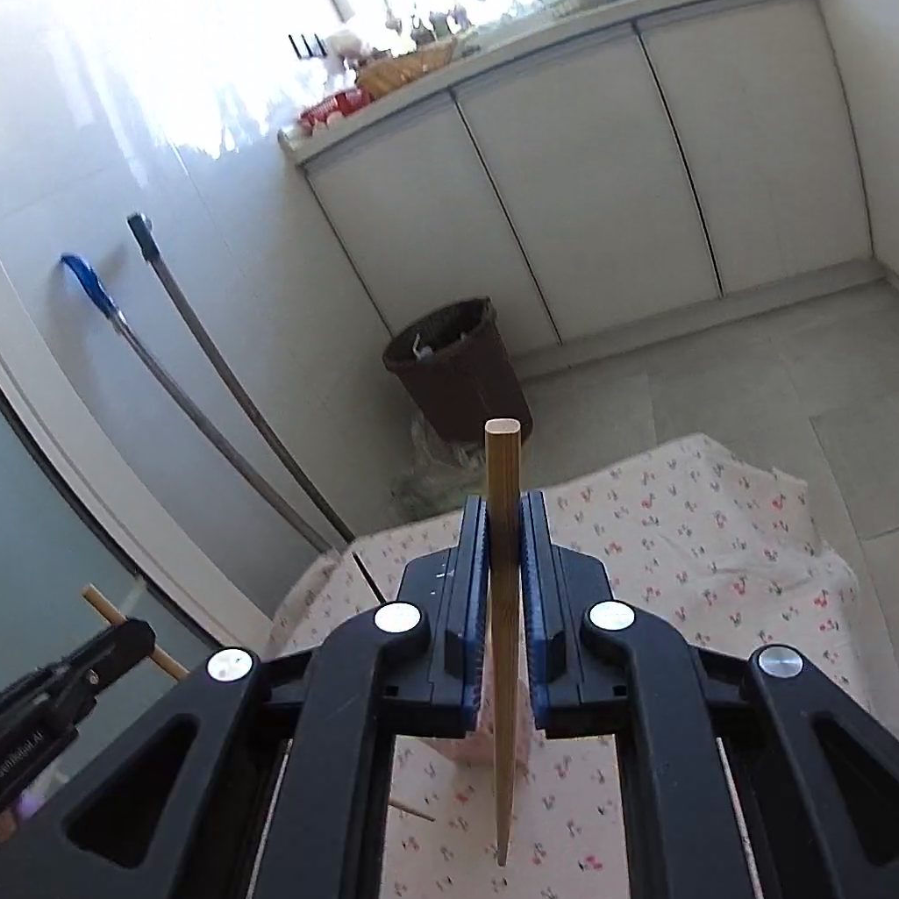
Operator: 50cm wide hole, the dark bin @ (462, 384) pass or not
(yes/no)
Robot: Yes.
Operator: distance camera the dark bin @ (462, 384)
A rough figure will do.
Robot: 107cm from the camera.
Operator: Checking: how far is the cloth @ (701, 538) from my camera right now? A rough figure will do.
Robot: The depth is 47cm.
